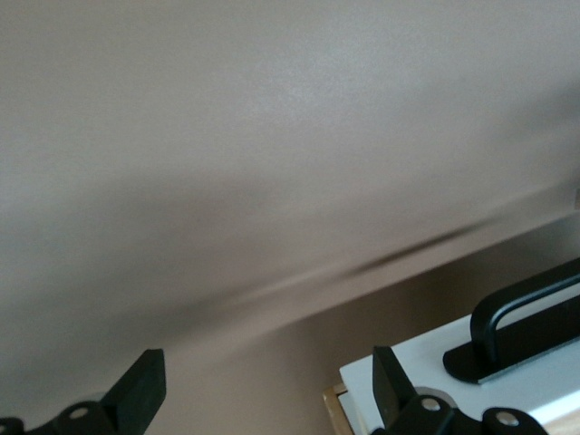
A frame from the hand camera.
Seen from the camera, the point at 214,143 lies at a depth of 289mm.
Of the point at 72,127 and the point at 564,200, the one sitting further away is the point at 564,200.
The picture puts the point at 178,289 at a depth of 309mm.
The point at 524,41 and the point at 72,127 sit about 401mm from each other.
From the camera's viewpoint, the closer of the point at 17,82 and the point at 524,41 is the point at 17,82.
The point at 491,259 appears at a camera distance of 372mm.
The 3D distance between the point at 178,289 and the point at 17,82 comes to 197mm.
